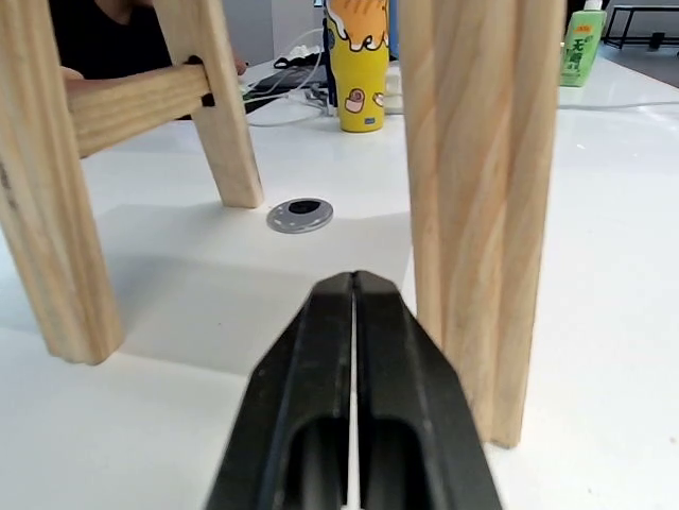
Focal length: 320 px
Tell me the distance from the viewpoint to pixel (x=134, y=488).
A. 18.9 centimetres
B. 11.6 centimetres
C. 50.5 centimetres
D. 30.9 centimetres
B
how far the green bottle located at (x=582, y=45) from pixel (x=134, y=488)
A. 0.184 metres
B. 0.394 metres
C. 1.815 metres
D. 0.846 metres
D
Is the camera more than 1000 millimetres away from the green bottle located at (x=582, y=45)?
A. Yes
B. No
B
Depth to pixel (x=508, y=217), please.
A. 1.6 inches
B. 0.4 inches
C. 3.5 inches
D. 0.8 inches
C
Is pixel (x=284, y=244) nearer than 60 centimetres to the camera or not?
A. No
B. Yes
B
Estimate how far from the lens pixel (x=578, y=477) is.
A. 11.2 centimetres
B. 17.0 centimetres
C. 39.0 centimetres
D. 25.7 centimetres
A
